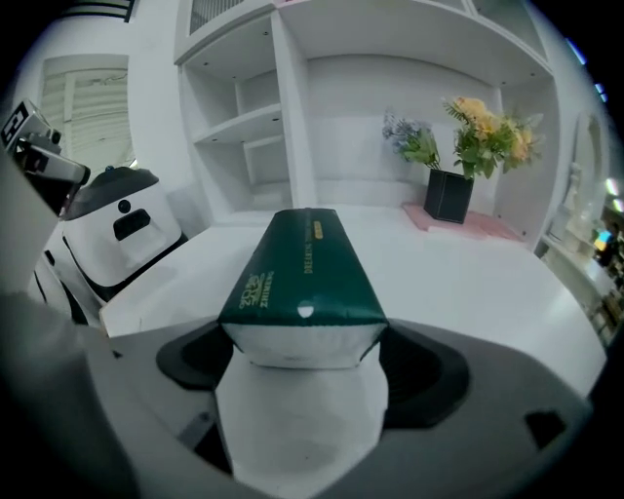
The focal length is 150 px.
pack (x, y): x=303, y=262
